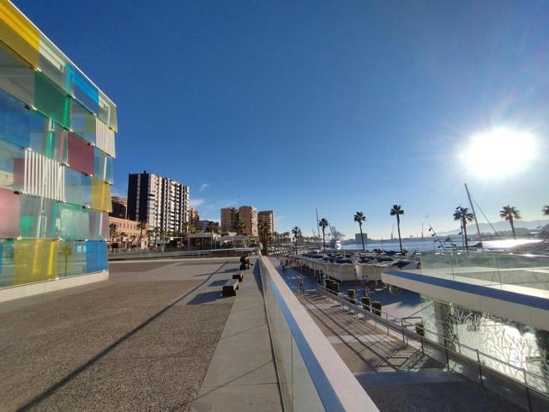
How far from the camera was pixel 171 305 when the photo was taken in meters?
10.5

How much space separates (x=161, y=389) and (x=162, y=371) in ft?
2.07

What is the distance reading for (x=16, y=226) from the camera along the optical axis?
1245cm

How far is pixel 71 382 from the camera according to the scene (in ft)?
15.7

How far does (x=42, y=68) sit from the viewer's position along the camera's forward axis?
46.7 ft

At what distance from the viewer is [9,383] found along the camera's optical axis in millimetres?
4758

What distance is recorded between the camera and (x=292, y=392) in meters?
2.83

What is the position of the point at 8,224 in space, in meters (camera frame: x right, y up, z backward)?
(-12.30, -0.85, -12.01)

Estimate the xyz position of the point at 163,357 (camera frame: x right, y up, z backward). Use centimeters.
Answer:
(-244, -332, -570)

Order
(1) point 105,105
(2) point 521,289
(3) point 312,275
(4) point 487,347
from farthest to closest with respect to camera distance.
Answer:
1. (3) point 312,275
2. (1) point 105,105
3. (4) point 487,347
4. (2) point 521,289

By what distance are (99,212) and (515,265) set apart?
2388cm

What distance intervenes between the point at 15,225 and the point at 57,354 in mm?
10024

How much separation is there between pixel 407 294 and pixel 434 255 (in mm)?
16339

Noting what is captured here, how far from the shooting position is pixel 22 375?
198 inches

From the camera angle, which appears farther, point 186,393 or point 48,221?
point 48,221

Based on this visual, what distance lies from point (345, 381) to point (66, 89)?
829 inches

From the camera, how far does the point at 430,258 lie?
551 inches

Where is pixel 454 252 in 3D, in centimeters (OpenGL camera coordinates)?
(851, -221, -1232)

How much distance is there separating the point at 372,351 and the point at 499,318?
17.6ft

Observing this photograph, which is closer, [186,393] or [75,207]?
[186,393]

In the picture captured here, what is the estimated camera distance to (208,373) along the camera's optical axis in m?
4.98

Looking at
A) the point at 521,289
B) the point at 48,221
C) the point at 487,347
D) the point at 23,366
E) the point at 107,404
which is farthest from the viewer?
the point at 48,221

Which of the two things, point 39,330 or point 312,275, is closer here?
point 39,330
